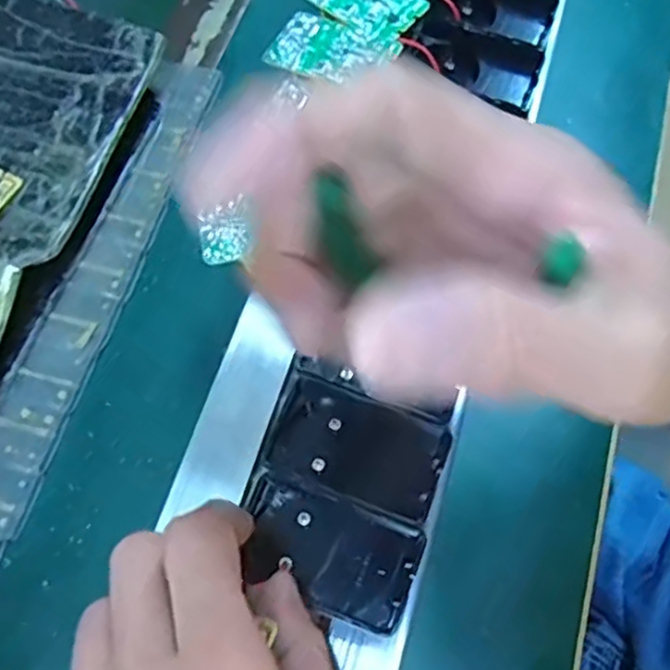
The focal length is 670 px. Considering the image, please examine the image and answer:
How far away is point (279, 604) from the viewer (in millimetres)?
232

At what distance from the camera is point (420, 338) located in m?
0.127

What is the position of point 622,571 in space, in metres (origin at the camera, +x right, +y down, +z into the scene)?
(0.192, 0.158, 0.435)

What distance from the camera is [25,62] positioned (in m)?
0.405

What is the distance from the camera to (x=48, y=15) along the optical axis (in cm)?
42.0

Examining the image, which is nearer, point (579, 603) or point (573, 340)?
point (573, 340)

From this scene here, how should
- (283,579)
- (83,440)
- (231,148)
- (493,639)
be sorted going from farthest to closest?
(83,440)
(493,639)
(283,579)
(231,148)

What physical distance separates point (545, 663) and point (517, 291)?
10.03 inches

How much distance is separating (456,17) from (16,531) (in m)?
0.352

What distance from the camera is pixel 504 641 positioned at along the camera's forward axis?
323mm

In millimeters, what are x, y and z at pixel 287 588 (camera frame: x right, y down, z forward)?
(-16, 90, 240)

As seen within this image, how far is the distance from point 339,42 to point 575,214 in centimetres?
23.0

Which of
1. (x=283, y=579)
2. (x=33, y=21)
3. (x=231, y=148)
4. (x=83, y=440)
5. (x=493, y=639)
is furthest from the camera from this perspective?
(x=33, y=21)

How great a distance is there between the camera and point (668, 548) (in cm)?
44.6

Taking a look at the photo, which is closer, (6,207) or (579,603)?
(579,603)

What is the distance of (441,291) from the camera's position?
13.0 centimetres

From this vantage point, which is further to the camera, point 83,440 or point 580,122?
point 580,122

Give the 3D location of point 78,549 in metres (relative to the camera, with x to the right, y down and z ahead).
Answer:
(-0.127, 0.107, 0.345)

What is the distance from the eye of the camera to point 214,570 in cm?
19.7

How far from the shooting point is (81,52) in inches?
16.00

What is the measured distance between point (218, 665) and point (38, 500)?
0.677 ft

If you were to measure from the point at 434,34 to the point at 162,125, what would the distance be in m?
0.174

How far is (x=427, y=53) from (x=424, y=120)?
23.8 centimetres
